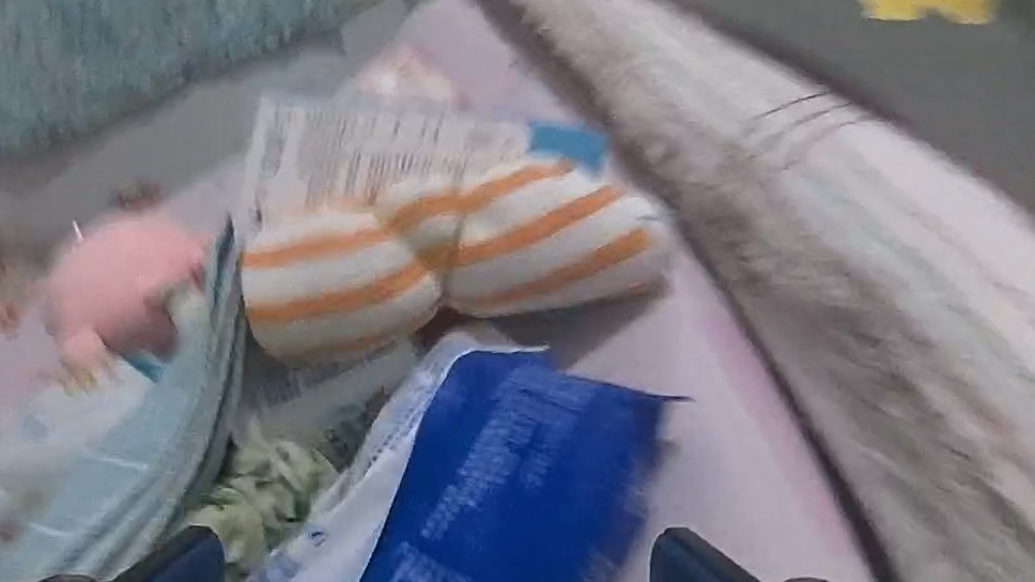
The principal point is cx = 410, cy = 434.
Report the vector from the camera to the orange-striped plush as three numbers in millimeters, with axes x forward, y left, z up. (222, -30, 32)
